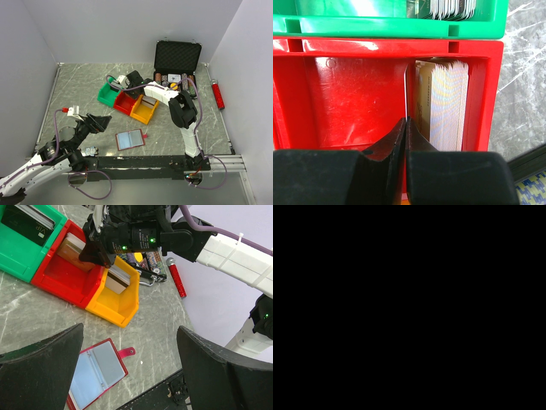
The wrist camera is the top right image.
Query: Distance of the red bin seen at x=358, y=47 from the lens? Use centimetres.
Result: 9.4 cm
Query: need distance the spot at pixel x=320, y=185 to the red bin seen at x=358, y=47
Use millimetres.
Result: 80 mm
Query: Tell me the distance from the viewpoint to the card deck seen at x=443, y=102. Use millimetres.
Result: 136 mm
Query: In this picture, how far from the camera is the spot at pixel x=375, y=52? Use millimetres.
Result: 97 mm
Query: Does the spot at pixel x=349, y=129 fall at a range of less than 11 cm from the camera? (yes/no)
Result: no
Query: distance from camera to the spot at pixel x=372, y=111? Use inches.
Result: 7.3 in
